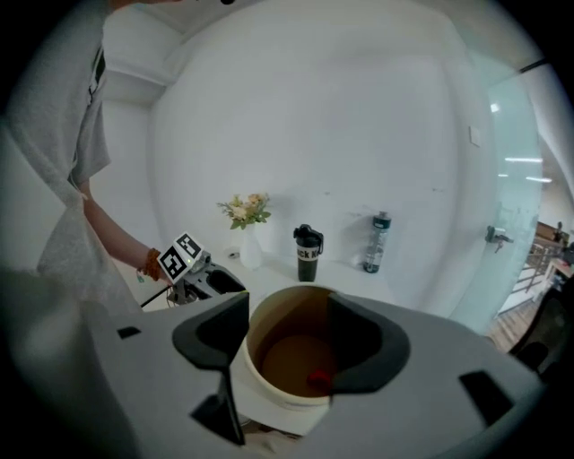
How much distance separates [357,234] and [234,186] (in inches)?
25.17

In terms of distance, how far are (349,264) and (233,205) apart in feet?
1.917

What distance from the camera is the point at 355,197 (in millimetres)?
514

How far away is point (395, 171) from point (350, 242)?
0.355 meters

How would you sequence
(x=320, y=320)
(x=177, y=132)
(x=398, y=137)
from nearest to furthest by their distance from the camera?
1. (x=320, y=320)
2. (x=398, y=137)
3. (x=177, y=132)

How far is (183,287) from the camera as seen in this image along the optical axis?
21.8 centimetres

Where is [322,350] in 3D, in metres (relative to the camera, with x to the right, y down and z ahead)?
(0.083, 0.291, 0.250)

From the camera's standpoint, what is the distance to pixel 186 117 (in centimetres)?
61.2

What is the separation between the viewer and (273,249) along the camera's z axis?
0.703m

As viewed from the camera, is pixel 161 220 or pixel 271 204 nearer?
pixel 271 204

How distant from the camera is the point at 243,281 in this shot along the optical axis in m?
0.505

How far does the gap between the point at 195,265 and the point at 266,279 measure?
31.5 cm

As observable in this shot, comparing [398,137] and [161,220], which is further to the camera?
[161,220]

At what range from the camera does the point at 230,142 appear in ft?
1.949

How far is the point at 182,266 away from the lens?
21.4 cm

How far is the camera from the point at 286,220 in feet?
2.080

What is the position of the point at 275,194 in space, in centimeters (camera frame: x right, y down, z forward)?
(-5.2, -15.4, 61.0)

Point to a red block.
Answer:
[318, 379]
